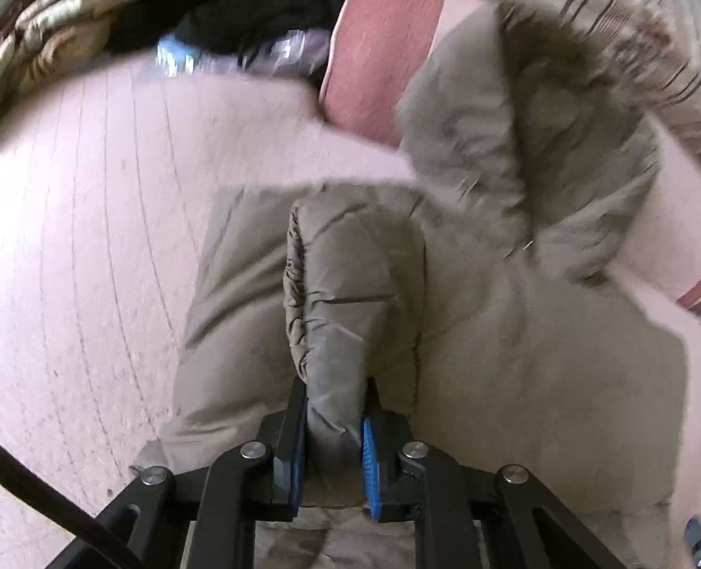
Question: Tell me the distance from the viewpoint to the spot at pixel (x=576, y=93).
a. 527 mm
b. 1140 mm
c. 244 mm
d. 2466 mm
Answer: c. 244 mm

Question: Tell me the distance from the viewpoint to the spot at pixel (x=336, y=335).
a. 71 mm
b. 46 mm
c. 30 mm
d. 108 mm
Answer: d. 108 mm

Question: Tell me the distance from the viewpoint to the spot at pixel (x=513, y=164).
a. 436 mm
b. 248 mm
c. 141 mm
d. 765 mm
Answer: b. 248 mm

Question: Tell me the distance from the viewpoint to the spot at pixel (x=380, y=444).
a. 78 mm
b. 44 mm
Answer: a. 78 mm

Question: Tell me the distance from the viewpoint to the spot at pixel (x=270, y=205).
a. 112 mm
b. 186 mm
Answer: b. 186 mm

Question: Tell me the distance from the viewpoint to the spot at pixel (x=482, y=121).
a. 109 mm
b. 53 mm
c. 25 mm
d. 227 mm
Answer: d. 227 mm

